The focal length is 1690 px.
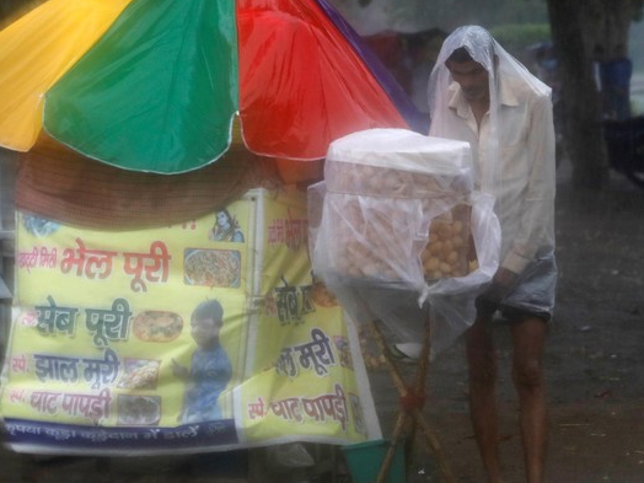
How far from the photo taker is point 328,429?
257 inches

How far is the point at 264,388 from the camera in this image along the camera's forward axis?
21.1ft

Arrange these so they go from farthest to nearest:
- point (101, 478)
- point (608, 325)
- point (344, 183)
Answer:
point (608, 325), point (101, 478), point (344, 183)

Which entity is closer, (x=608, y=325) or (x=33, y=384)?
(x=33, y=384)

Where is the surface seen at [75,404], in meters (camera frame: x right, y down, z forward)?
(-0.96, 0.64, 6.56)

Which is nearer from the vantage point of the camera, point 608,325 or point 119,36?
point 119,36

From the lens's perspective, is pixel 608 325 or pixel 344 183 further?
pixel 608 325

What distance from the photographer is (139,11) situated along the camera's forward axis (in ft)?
21.8

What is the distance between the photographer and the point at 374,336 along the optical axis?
630 centimetres

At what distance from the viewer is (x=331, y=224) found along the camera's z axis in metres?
6.01

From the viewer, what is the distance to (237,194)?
21.4 ft

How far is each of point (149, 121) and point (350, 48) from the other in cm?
105

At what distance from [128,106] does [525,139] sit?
1.51 meters

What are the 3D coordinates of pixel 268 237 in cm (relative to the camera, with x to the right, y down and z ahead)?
(-21, -1, 650)

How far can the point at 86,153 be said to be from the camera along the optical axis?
6.38 meters

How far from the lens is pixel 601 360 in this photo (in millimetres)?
10495

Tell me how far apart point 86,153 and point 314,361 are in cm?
121

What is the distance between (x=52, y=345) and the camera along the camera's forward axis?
6.67 m

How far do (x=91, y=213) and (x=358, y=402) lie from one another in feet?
4.26

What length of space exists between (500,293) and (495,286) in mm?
46

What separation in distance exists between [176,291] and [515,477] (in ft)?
5.98

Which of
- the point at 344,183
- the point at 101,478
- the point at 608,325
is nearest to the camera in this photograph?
the point at 344,183

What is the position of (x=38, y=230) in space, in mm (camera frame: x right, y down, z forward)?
(-1148, -44, 6784)
